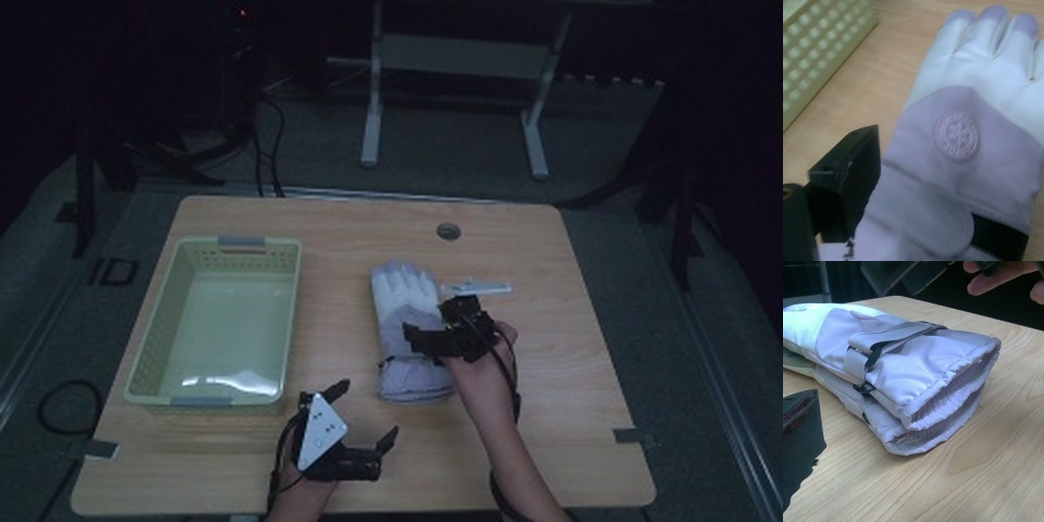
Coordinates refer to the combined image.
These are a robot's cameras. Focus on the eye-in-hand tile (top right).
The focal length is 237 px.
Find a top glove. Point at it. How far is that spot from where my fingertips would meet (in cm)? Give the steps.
Where the fingertips would meet: pixel (958, 144), depth ~ 11.2 cm
Top glove: pixel (971, 142), depth ~ 13.4 cm
Ahead = object depth - fingertip depth = 13.4 - 11.2 = 2.2 cm
Right of the fingertips ~ 0.9 cm
Down from the fingertips ~ 0.1 cm
Straight-line distance = sqrt(ahead**2 + right**2 + down**2) = sqrt(2.2**2 + 0.9**2 + 0.1**2) = 2.4 cm
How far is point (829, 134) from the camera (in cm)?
24.0
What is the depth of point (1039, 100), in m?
0.144
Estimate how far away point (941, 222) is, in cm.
11.6
